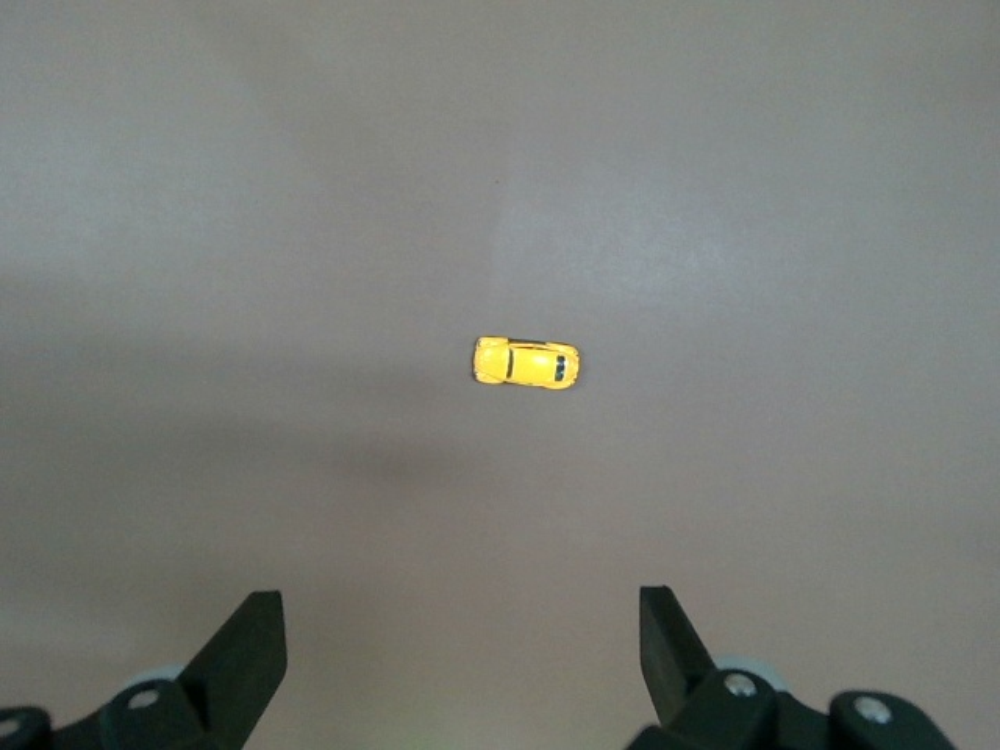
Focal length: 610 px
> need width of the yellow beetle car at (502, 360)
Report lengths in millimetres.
I'd say 45 millimetres.
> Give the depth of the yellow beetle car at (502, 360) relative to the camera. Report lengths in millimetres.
The depth is 591 millimetres.
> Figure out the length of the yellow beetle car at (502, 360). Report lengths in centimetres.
Approximately 10 centimetres.
